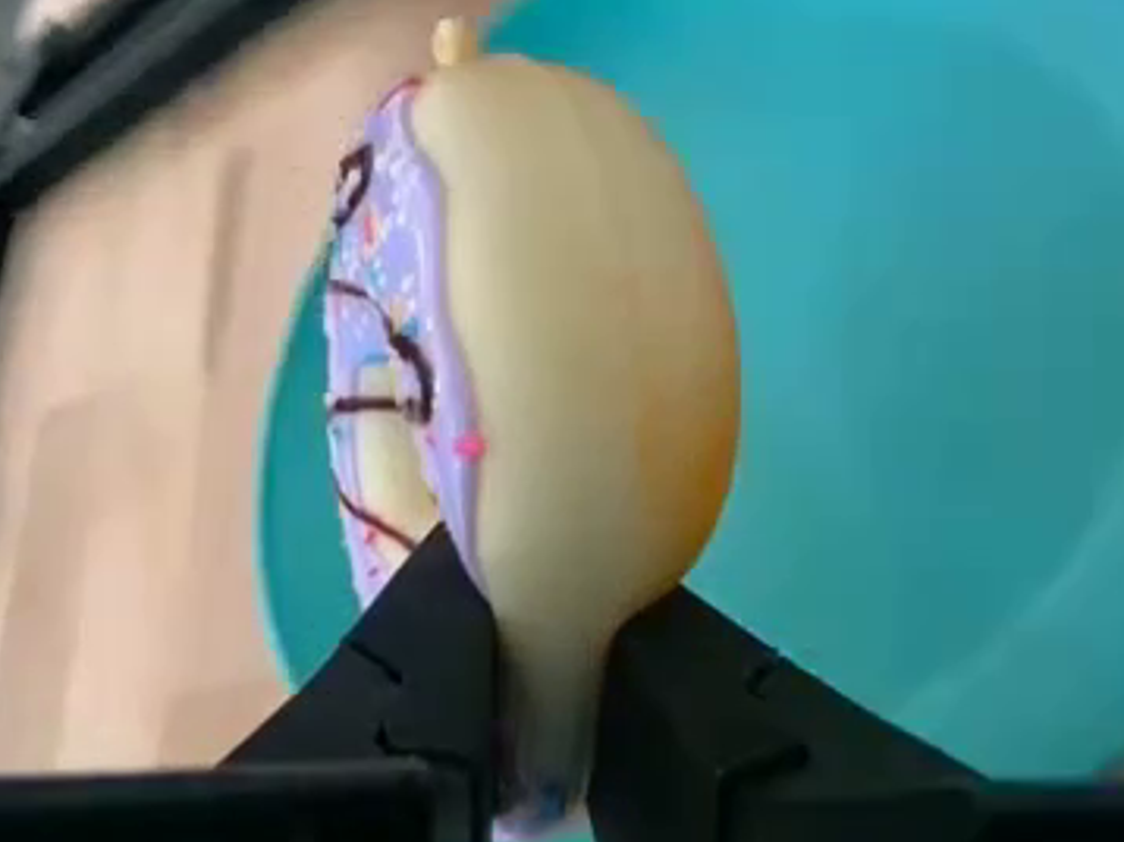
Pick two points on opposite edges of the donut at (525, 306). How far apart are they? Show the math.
True size ≈ 6.7 cm
Opposite edges: (532, 61), (532, 837)
Size in the image = 837 - 61 = 776 px
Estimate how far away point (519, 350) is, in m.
0.076
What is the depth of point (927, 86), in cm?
18.1
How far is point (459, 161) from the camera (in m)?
0.083
